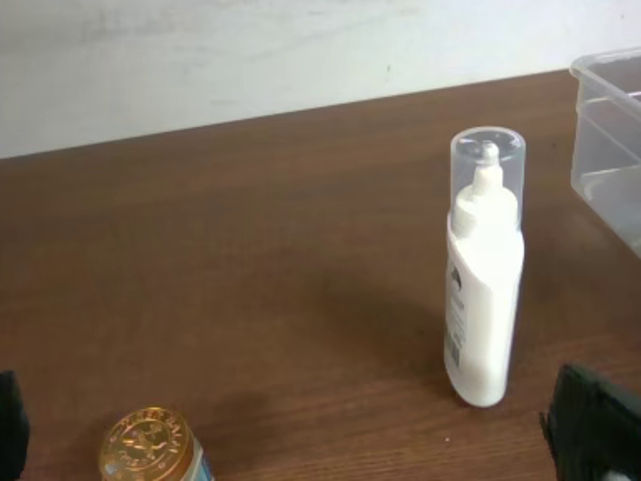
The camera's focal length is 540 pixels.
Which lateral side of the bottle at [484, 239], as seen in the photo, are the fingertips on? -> left
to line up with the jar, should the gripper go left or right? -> left
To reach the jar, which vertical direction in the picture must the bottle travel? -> down
